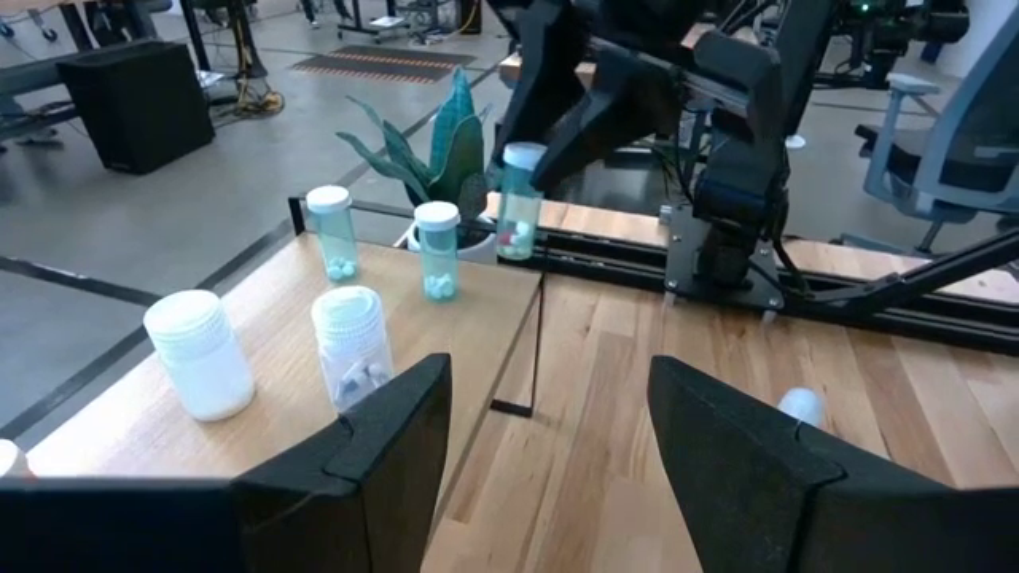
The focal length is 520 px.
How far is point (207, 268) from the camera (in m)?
2.144
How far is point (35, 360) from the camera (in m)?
1.691
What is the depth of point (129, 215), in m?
2.495
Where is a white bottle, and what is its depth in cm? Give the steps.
Position in the image: (185, 320)
Edges: (174, 295), (227, 416)
Apparent size = sqrt((227 - 174)**2 + (416 - 295)**2) = 132 px
Physical size ~ 6.5 cm
Distance = focal length * physical size / apparent size = 520 * 6.5 / 132 = 25.6 cm
